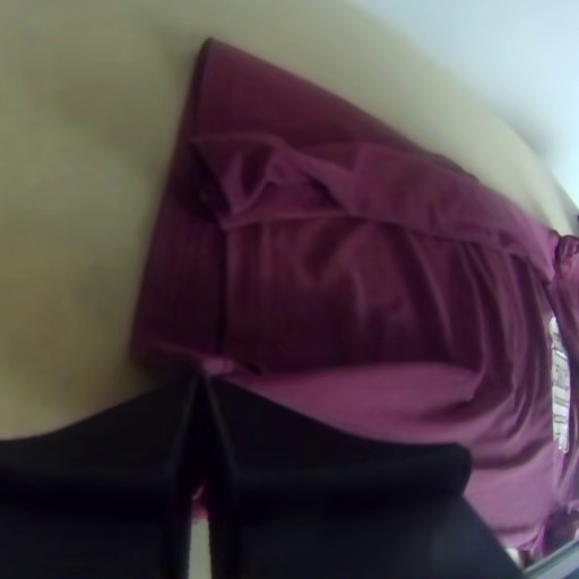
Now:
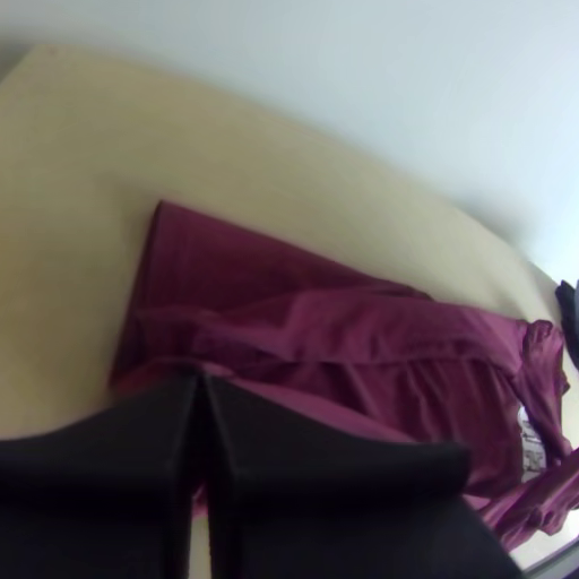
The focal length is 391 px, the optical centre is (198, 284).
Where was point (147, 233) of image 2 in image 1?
[192, 70]
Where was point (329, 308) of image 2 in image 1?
[391, 165]
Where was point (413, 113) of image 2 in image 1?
[452, 10]
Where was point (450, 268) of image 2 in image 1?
[490, 162]
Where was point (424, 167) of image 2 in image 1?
[459, 66]
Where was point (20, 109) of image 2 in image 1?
out of view
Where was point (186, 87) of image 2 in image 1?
out of view
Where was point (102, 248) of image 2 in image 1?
[142, 80]
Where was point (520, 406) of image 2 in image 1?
[552, 316]
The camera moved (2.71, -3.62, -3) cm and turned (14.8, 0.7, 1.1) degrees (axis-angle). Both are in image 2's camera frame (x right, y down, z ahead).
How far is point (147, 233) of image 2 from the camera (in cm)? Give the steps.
In image 1: (192, 70)
Lens distortion: too large to triangulate
Estimated depth ≈ 26.8 cm
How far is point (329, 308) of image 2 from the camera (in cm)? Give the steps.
In image 1: (391, 165)
Lens distortion: too large to triangulate
Estimated depth ≈ 26.3 cm
